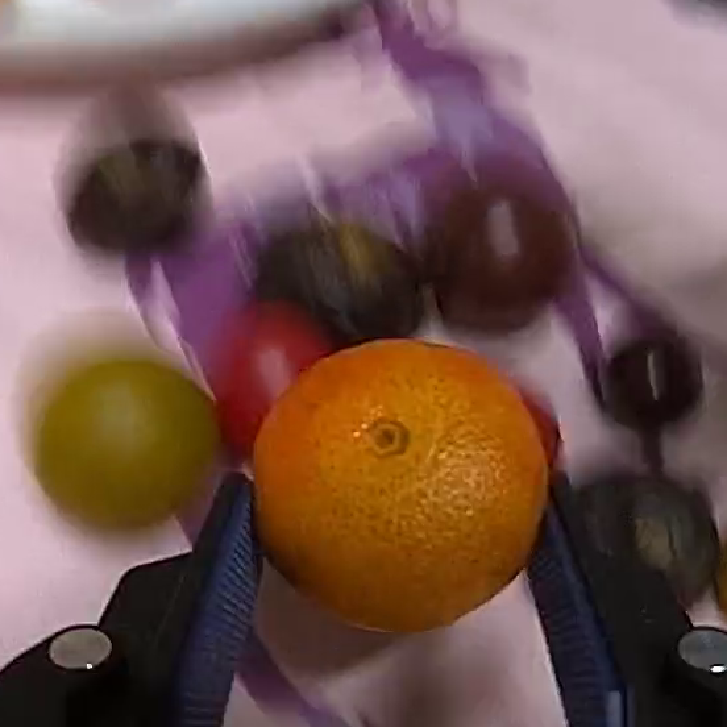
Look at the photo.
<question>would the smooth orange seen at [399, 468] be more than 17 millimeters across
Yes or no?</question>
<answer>yes</answer>
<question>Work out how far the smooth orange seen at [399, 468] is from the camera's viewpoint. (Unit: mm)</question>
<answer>107 millimeters</answer>
